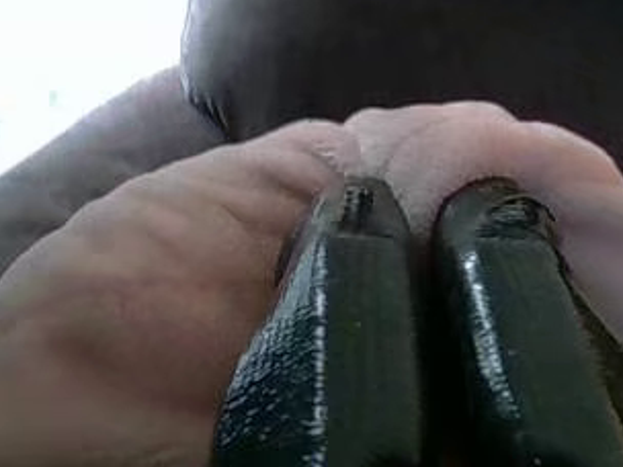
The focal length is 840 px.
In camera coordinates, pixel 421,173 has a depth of 10.1 cm.
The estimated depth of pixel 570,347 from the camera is 6.4 cm.
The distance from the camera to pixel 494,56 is 45.6 cm.
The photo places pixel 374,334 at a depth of 6.5 cm.
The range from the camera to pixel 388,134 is 11.0 cm.
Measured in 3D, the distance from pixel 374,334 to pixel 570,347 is 1.5 cm.
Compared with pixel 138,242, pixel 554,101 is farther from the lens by 35.0 cm.
